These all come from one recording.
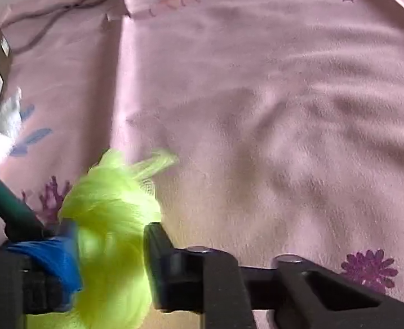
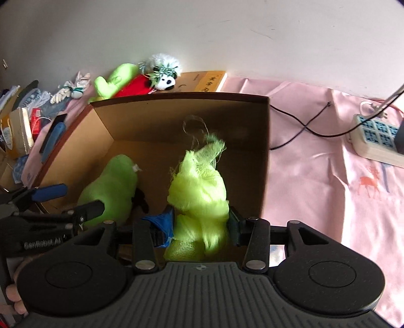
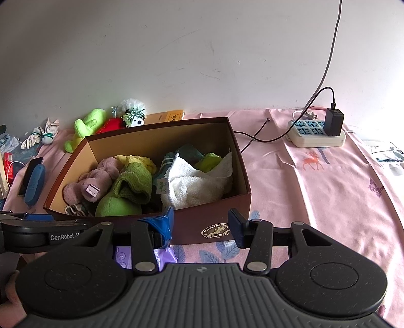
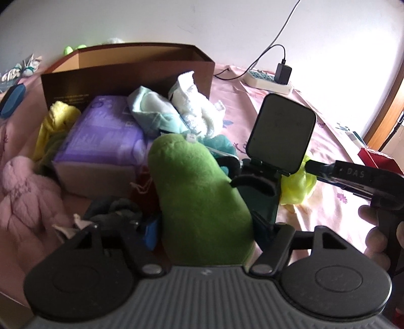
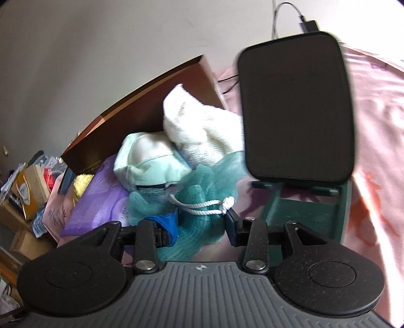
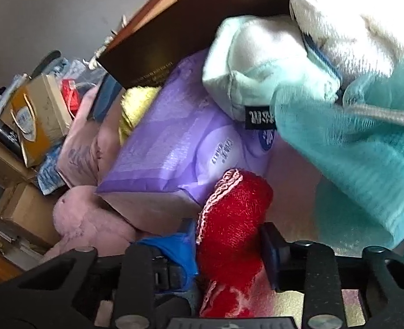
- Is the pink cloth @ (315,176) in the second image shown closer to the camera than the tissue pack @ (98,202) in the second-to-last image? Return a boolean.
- false
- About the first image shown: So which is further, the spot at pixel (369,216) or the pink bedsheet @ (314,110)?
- the pink bedsheet @ (314,110)
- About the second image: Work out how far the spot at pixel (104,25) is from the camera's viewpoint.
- 42.1 centimetres
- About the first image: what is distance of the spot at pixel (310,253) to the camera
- 18.6 centimetres
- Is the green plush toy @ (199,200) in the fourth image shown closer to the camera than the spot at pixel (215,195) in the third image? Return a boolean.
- true
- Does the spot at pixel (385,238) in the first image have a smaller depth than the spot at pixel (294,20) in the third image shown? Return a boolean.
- true
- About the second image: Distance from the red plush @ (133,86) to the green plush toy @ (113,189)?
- 33.1 centimetres
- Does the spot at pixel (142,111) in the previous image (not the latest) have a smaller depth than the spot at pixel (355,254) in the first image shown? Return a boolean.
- false
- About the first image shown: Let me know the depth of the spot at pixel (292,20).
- 34.0 centimetres
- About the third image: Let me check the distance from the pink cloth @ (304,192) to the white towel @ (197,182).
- 21.8 centimetres
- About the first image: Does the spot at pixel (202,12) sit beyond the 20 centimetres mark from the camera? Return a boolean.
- true
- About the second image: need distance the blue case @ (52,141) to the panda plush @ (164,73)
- 39.5 centimetres
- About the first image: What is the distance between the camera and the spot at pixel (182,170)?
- 24.7 centimetres
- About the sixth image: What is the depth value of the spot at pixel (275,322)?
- 5.8 centimetres
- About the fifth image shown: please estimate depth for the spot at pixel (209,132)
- 20.7 centimetres
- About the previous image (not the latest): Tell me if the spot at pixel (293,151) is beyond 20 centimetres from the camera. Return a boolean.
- false
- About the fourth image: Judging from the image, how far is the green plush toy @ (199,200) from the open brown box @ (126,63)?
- 23.4 centimetres
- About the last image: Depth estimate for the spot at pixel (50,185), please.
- 85.8 centimetres
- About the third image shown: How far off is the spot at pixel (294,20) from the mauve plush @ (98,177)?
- 67.3 centimetres
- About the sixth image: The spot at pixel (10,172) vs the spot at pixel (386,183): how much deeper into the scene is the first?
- 105.9 centimetres
